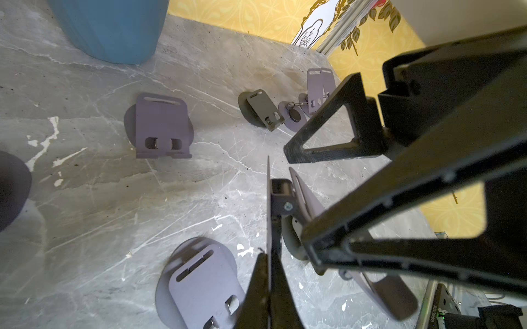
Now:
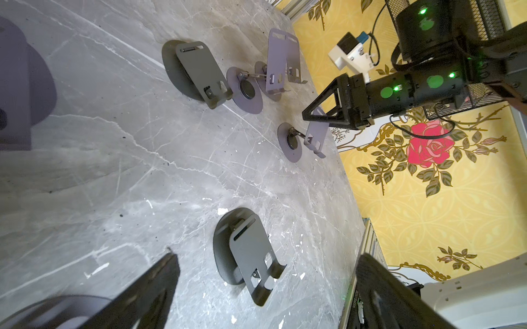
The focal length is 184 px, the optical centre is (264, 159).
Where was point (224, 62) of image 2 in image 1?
[276, 99]
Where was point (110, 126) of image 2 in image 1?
[216, 147]
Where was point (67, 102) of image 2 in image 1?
[198, 136]
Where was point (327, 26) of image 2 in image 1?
[360, 51]
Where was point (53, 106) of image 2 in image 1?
[193, 138]
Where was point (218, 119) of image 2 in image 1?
[275, 139]
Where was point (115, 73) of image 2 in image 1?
[216, 117]
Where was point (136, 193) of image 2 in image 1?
[232, 186]
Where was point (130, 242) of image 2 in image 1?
[231, 214]
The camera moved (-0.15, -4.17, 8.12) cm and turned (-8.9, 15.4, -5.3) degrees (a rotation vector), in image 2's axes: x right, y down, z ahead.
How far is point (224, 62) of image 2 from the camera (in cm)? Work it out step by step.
Match in image 1: (276, 99)
Lens distortion: small, but non-square pixels can throw off triangulation
Estimated depth: about 31.1 cm
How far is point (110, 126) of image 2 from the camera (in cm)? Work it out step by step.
Match in image 1: (216, 147)
Lens distortion: small
Corrected for the turn = (216, 147) rotated by (8.9, -15.4, 5.3) degrees = (159, 107)
Disparity in x = 159 - 110 = 49 px
Pixels from centre = 159 - 264 = -105 px
Depth = (focal length * move right - pixels from centre * move ahead) / disparity = (184 * (-0.15) - (-105) * 8.12) / 49 = (-27.6 - (-852.6)) / 49 = 825 / 49 = 16.8 cm
